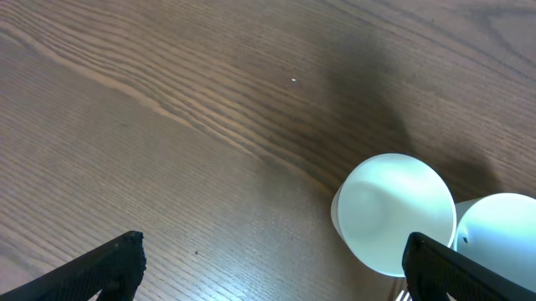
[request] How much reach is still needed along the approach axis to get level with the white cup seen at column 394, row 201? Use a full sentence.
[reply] The approach depth from the fingertips to the white cup seen at column 394, row 201 is about 13.2 cm.
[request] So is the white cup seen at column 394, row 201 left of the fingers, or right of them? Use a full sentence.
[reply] With respect to the fingers, the white cup seen at column 394, row 201 is located on the right.
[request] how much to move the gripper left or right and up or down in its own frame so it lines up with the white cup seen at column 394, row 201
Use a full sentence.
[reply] Aligning the claw with the white cup seen at column 394, row 201 in the end effector's frame takes 11.5 cm right and 7.9 cm down.
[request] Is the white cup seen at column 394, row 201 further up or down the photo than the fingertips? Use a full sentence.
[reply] In the photo, the white cup seen at column 394, row 201 appears further up.
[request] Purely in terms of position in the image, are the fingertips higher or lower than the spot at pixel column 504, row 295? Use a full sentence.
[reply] In the image, the fingertips appear higher than the spot at pixel column 504, row 295.
